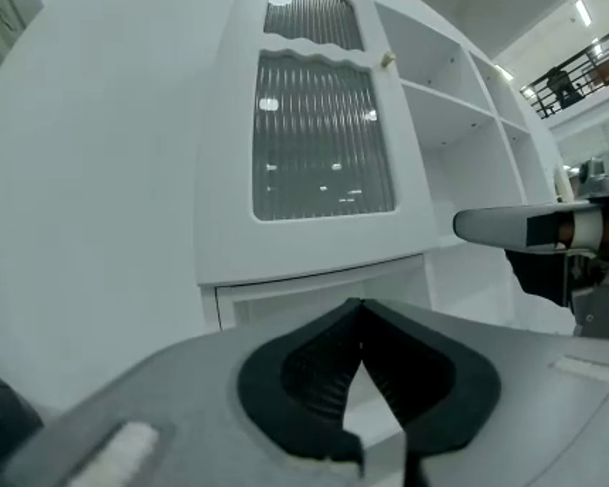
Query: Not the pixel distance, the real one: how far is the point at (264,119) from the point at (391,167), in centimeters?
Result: About 17.9cm.
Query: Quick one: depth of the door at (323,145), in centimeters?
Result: It's roughly 25.1cm from the lens.
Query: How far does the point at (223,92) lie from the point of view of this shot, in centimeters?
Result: Around 21.9cm.
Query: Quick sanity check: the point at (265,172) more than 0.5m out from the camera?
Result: No.
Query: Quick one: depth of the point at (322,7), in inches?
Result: The camera is 10.1in from the point at (322,7).
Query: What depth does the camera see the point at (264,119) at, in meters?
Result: That's 0.236m.
